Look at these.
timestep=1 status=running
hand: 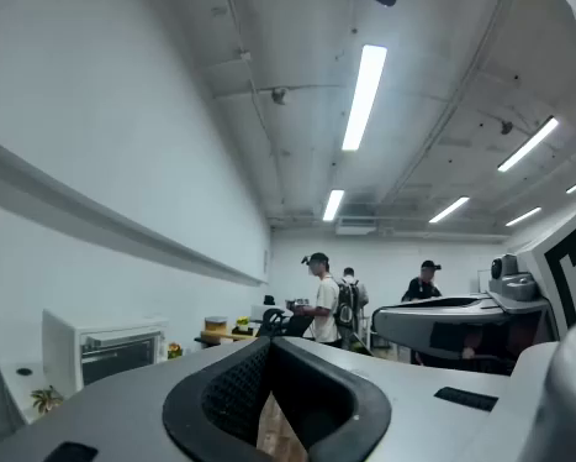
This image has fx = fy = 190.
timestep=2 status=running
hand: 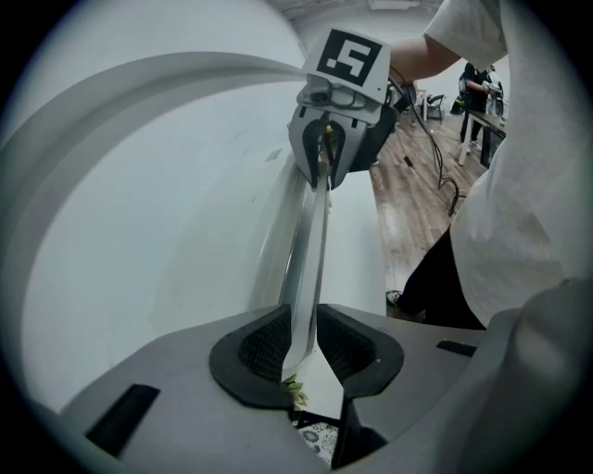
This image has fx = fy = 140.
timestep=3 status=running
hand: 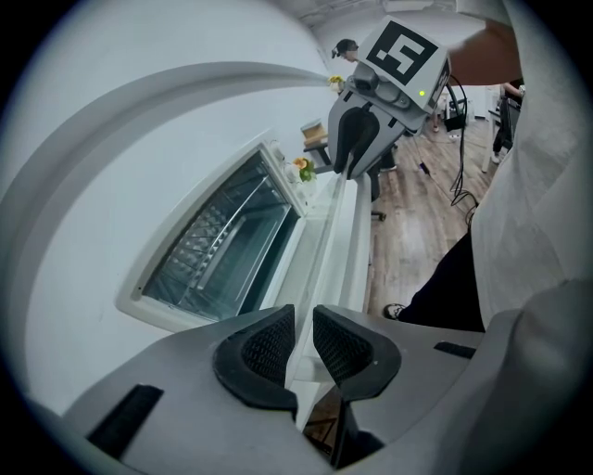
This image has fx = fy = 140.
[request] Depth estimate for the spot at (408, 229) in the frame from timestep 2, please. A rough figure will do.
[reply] 1.1 metres
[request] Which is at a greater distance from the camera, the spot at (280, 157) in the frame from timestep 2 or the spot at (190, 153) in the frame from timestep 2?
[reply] the spot at (190, 153) in the frame from timestep 2
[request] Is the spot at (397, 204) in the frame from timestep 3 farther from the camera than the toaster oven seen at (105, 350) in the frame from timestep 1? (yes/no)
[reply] yes
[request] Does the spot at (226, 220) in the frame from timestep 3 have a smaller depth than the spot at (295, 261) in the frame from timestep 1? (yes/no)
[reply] yes
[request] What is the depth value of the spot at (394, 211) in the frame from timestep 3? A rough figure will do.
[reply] 1.2 metres
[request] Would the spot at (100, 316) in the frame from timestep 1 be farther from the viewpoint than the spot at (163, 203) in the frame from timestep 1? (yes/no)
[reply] no
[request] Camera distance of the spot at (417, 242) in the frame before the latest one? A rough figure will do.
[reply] 1.0 metres
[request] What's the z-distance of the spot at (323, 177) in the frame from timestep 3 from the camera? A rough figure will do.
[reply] 0.6 metres
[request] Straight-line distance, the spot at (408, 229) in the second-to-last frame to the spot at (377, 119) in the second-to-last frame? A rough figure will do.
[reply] 1.3 metres
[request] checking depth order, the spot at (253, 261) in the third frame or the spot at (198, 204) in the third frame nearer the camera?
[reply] the spot at (198, 204) in the third frame
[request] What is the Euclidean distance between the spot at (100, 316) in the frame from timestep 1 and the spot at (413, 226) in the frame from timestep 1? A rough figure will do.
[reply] 5.9 metres
